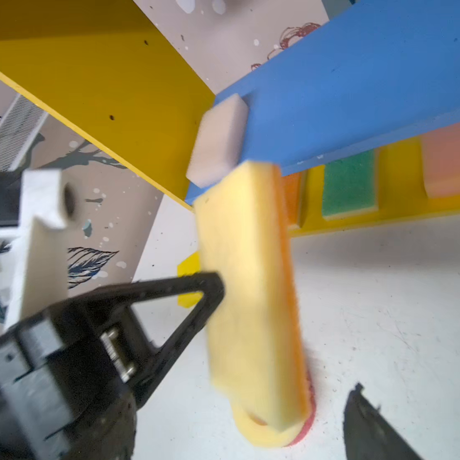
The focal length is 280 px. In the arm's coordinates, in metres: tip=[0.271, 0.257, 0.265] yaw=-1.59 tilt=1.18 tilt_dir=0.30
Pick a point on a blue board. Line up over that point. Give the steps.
Blue board: pixel (405, 68)
Where the gripper would land: (296, 414)
Gap right in the picture ≈ 0.110 m
Gap up in the picture ≈ 0.244 m
Picture right, in the arm's axes = (cos(yaw), sin(yaw)) = (cos(-1.59), sin(-1.59)) = (-0.019, -1.000)
Picture up, in the arm's axes = (-sin(yaw), cos(yaw)) = (1.000, -0.019)
Move = gap right × picture right + gap up × picture up = 0.110 × (-0.019, -1.000) + 0.244 × (1.000, -0.019) = (0.242, -0.115) m
Target = tip + move = (0.271, 0.257) + (0.242, -0.115) = (0.513, 0.142) m
Distance to move = √(0.242² + (-0.115)²) = 0.268 m
Lined up before moving (within 0.02 m)? 0.268 ≥ 0.02, so no
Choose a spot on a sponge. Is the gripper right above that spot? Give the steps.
Sponge: pixel (220, 133)
Where the gripper would land: (296, 414)
Gap right in the picture ≈ -0.086 m
Gap up in the picture ≈ 0.303 m
Picture right, in the arm's axes = (cos(yaw), sin(yaw)) = (cos(-1.59), sin(-1.59)) = (-0.019, -1.000)
Picture up, in the arm's axes = (-sin(yaw), cos(yaw)) = (1.000, -0.019)
Move = gap right × picture right + gap up × picture up = -0.086 × (-0.019, -1.000) + 0.303 × (1.000, -0.019) = (0.305, 0.080) m
Target = tip + move = (0.271, 0.257) + (0.305, 0.080) = (0.576, 0.337) m
Distance to move = √(0.305² + 0.080²) = 0.315 m
Lined up (within 0.02 m)? 0.315 ≥ 0.02, so no
